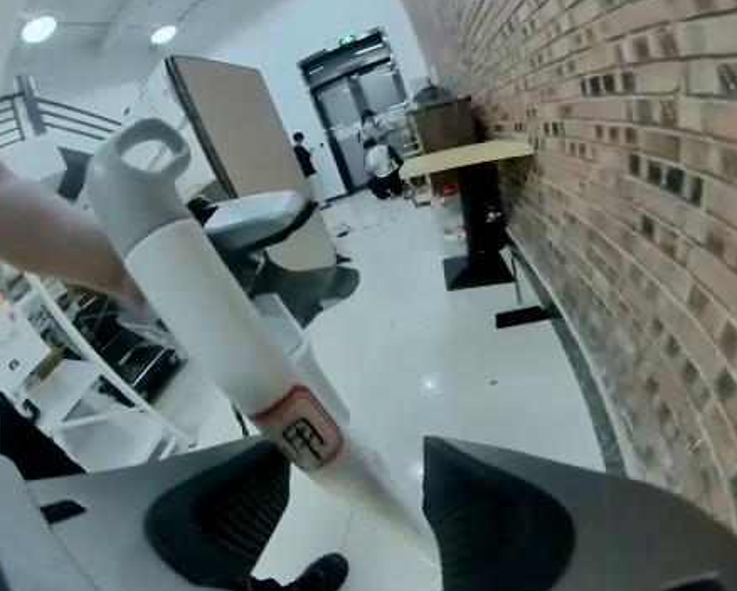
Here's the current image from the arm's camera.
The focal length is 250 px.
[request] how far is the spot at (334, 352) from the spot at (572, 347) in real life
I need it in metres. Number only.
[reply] 1.099
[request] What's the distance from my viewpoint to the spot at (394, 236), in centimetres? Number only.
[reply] 252.6
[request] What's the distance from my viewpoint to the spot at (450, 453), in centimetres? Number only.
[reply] 7.3
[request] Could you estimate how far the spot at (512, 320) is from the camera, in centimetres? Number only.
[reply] 111.5
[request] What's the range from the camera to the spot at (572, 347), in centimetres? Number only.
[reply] 81.1
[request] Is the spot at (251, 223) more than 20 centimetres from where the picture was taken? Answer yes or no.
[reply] no
